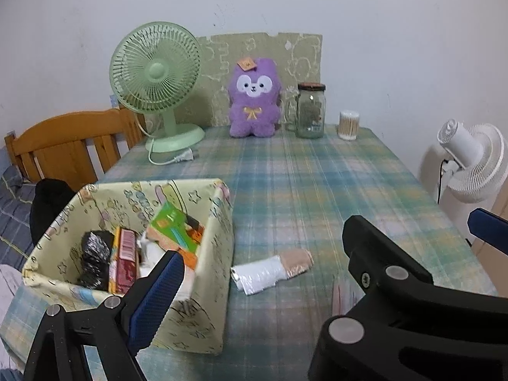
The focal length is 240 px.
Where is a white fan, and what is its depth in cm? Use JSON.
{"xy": [476, 171], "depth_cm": 53.2}
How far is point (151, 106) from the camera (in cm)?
46.4
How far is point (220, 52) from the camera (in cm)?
58.4
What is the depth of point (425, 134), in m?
0.718
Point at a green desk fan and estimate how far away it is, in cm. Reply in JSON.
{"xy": [155, 63], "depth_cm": 40.2}
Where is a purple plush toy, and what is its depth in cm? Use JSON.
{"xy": [254, 91], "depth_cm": 56.7}
